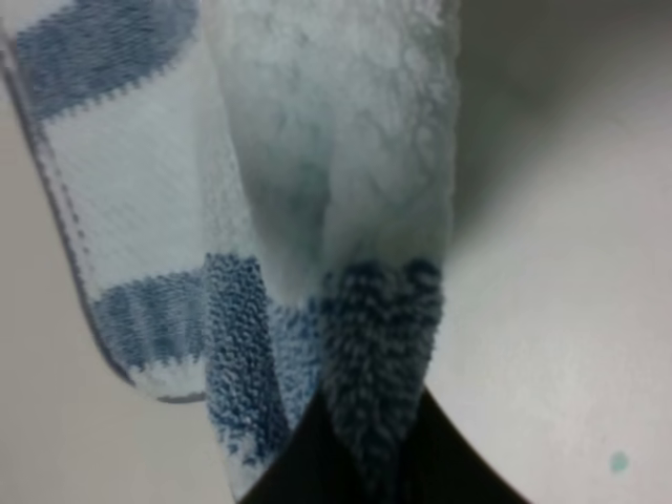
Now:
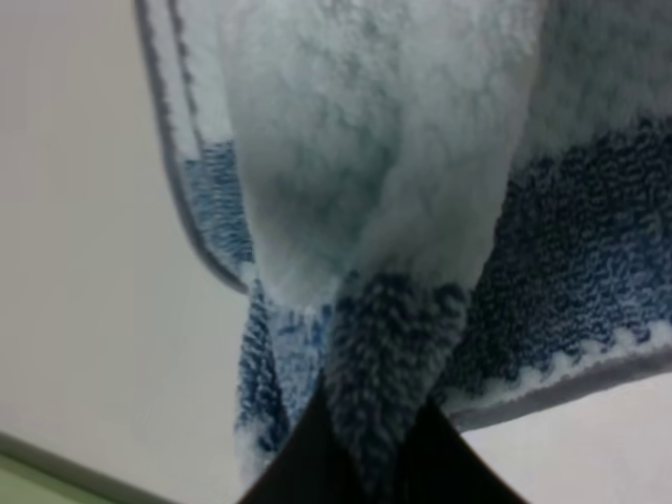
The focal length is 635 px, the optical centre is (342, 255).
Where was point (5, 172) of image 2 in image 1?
[11, 326]
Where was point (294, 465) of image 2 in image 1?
on the gripper
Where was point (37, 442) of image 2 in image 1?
out of view
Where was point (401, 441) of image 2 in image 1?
on the gripper
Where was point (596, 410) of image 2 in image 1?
hidden
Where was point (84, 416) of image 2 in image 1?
out of view
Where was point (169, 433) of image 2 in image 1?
out of view
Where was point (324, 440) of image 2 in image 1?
on the gripper
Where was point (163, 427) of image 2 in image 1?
out of view
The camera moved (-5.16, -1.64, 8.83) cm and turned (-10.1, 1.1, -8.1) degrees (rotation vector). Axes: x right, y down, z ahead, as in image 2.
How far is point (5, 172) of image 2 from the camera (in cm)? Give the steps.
Same point in image 1: (11, 326)
Lens distortion: small
With the camera's turn undone = (11, 326) rotated by (10.1, -1.1, 8.1) degrees = (-4, 165)
Disparity in x = -4 − 5 = -9 px, too small to triangulate
Estimated depth ≈ 28.7 cm
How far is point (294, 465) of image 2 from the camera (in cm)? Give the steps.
Same point in image 1: it moves with the camera, so can't triangulate
Estimated depth ≈ 8.7 cm
